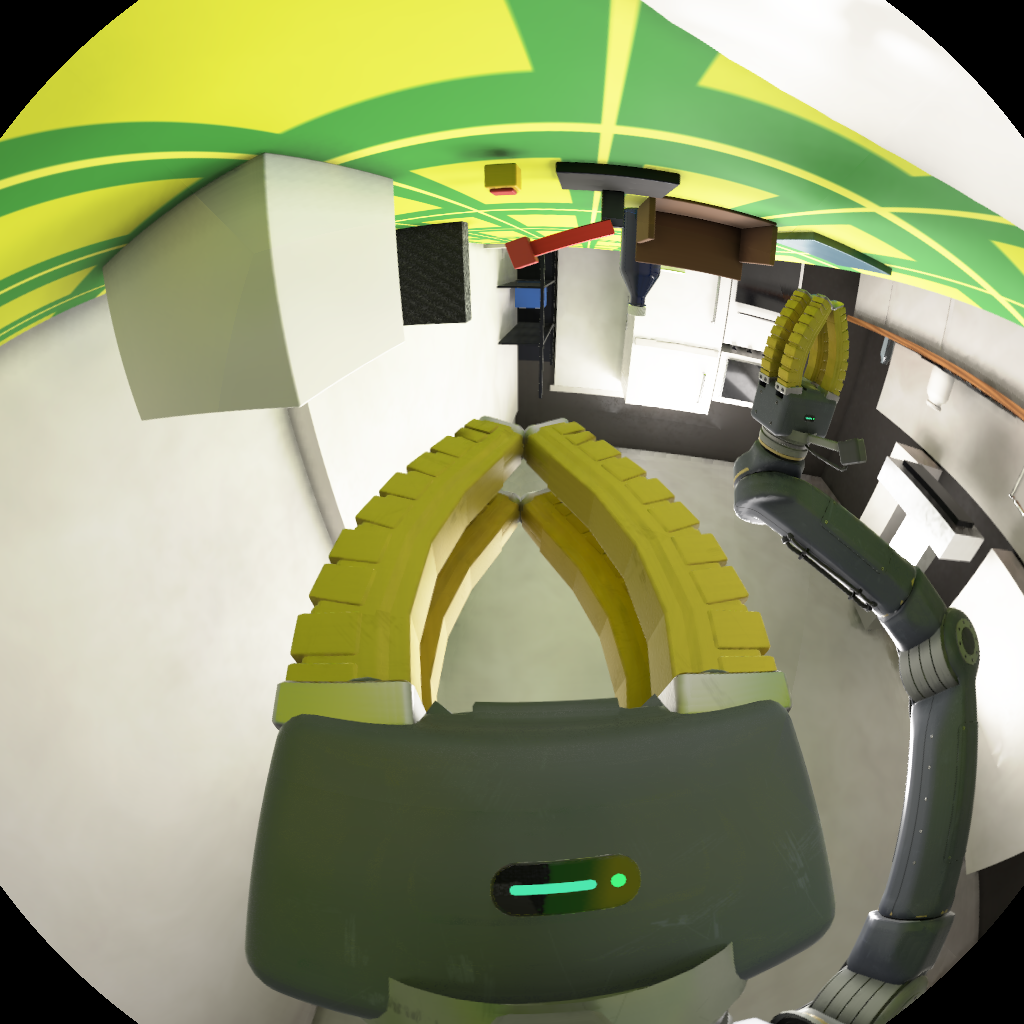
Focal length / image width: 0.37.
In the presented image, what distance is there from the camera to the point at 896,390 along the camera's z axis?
6.756 ft

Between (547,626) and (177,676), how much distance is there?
1916 mm

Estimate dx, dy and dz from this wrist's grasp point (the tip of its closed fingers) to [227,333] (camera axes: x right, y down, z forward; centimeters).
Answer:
(-20.5, -11.2, 5.1)

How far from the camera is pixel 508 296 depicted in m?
2.58

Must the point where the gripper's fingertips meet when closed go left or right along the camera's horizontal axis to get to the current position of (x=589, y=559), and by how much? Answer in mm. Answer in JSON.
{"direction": "right", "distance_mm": 22}

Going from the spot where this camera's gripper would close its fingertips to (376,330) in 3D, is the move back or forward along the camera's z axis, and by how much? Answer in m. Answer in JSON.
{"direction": "forward", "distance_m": 0.160}

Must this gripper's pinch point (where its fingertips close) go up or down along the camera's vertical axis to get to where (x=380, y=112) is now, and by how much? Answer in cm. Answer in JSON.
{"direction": "up", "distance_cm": 19.6}

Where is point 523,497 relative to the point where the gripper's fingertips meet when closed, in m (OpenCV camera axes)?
(0.001, 0.009, 0.003)

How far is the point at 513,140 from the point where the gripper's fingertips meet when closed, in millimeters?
251

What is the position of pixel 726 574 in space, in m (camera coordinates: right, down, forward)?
(0.050, 0.014, 0.078)

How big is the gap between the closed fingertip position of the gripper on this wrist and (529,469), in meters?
3.40

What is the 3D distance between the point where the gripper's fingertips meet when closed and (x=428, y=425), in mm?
1392

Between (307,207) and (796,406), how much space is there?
458mm

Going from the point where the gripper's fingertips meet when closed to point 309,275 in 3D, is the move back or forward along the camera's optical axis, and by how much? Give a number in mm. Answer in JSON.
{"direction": "forward", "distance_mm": 55}

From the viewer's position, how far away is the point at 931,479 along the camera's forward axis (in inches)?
53.27

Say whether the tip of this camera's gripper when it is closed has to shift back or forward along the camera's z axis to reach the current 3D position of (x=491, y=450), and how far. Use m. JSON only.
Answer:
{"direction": "back", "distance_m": 0.029}

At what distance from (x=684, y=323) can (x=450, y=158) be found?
283.4cm

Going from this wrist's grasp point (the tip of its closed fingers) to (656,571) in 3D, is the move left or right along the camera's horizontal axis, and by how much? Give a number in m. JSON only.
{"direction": "right", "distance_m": 0.029}

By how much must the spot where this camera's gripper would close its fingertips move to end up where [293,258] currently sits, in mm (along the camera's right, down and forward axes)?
(-145, -150, 35)

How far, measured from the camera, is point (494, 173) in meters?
0.22
